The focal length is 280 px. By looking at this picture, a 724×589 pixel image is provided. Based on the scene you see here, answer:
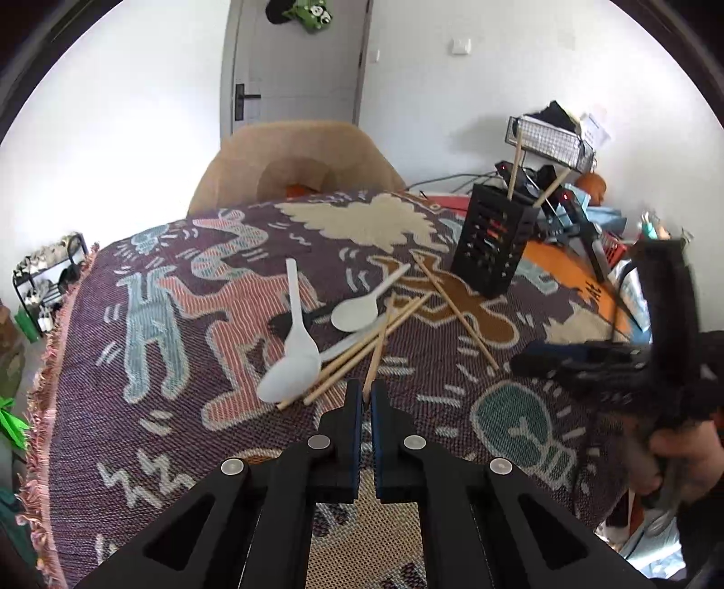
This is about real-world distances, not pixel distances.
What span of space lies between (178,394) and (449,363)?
0.23 meters

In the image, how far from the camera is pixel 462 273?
34.5 centimetres

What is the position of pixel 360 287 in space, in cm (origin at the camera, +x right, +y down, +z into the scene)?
(-0.4, -3.1, 30.8)

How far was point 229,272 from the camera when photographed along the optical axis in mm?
306

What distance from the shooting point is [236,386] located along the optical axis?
195 millimetres

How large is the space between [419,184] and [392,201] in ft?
2.78

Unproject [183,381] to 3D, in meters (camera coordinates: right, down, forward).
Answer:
(-0.147, 0.053, 0.187)

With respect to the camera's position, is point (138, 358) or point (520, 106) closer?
point (138, 358)

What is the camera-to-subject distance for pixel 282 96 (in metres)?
1.22

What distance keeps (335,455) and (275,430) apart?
121 millimetres

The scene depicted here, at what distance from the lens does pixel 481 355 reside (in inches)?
9.76

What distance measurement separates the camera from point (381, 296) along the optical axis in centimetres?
29.9

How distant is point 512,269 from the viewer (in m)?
0.31

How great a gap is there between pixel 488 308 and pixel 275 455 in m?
0.27

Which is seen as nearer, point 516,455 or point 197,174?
point 516,455

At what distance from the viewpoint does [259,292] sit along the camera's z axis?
28.3 cm

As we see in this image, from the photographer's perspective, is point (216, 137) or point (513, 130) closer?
point (513, 130)
